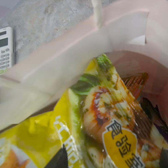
camera-nearest of the yellow packet at <38, 129> and the surface at <127, 109>: the surface at <127, 109>
the surface at <94, 101> camera depth: 11 cm
the surface at <97, 147> camera distance: 10 cm
farther of the surface at <14, 56> and the surface at <73, 148>: the surface at <14, 56>
